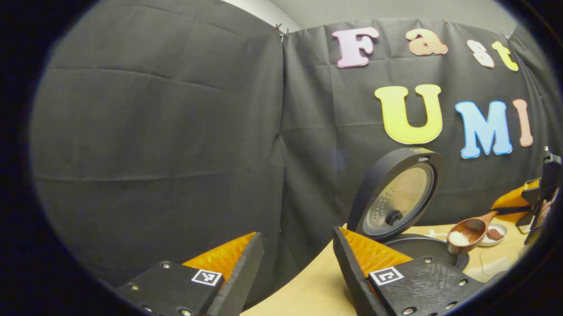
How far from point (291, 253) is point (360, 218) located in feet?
3.018

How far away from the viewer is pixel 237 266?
9.8 cm

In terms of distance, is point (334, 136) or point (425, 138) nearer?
point (425, 138)

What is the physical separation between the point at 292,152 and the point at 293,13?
342.4cm

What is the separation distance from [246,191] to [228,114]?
1.391 feet

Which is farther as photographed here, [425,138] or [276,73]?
[276,73]

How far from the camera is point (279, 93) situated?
1053 millimetres

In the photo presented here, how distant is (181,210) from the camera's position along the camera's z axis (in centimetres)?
61.3

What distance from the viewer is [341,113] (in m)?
0.861

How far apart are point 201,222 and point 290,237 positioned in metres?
0.564

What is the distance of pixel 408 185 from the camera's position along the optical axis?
314 millimetres

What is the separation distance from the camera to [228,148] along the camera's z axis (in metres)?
0.796

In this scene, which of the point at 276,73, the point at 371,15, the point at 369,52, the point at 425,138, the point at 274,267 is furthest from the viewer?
the point at 371,15

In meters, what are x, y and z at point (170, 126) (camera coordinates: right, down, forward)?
(-0.441, -0.130, 0.602)

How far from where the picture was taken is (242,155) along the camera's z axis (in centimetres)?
84.6

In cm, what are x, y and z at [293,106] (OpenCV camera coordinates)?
(6.5, -34.5, 101.5)

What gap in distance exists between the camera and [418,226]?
23.95 inches
